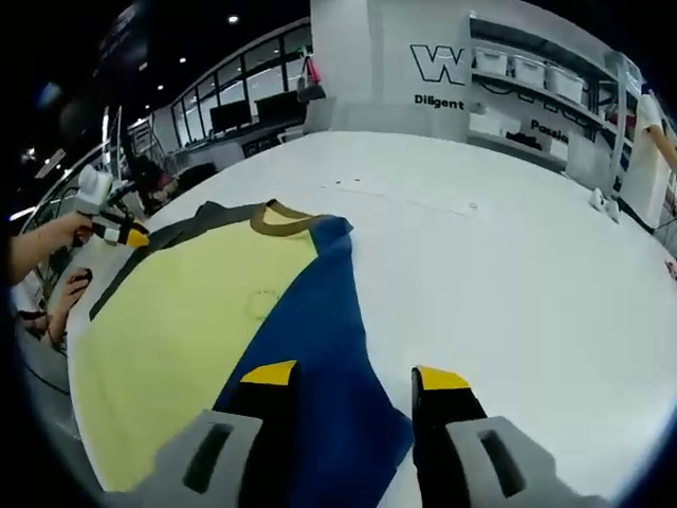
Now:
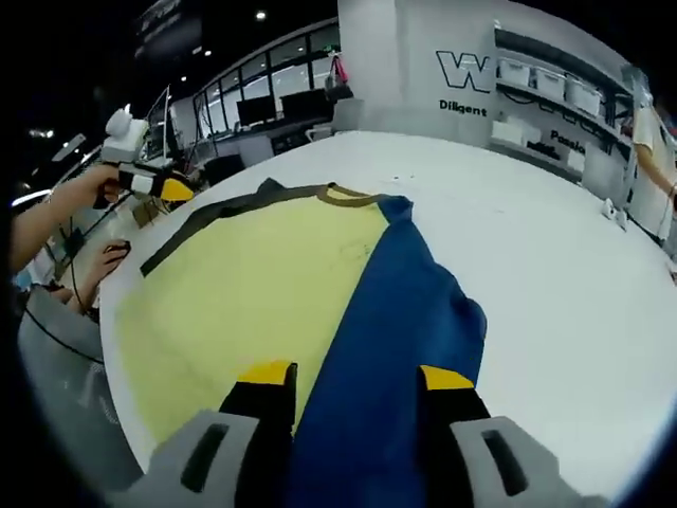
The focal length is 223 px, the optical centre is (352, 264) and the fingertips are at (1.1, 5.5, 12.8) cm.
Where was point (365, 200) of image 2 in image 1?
[298, 225]
